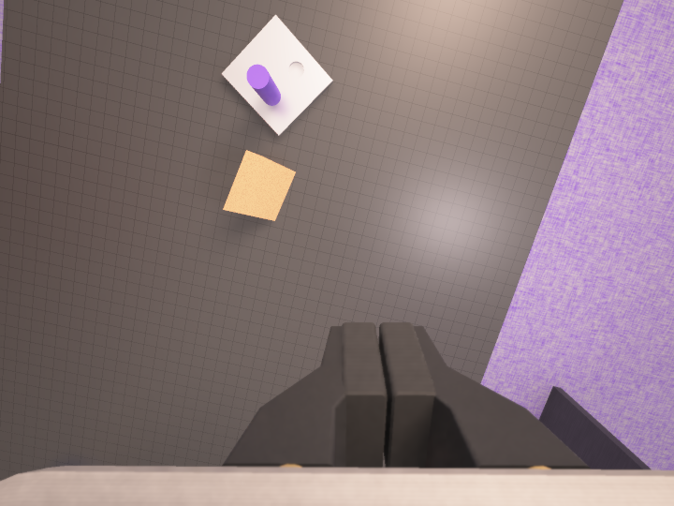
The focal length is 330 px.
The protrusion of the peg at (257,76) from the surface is 6 cm.
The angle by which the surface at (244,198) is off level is 56°.
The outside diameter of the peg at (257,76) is 2 cm.
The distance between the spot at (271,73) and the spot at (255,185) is 11 cm.
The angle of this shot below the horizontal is 78°.
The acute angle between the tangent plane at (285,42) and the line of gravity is 90°.
